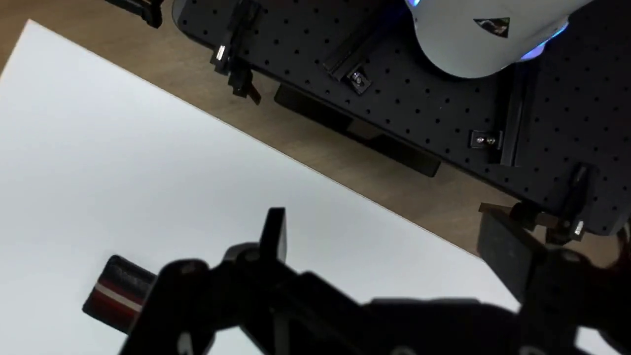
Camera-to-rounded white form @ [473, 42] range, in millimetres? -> 377 mm
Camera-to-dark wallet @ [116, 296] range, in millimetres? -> 503 mm
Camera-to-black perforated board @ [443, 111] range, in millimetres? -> 487 mm
